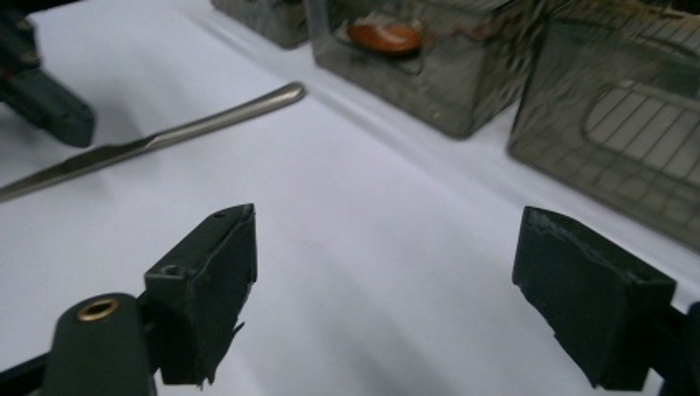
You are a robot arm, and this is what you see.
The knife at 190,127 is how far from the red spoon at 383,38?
approximately 16 centimeters
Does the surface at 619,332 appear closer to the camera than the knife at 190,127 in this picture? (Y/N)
Y
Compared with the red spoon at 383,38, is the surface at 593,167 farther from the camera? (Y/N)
N
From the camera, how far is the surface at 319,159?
approximately 22 centimeters
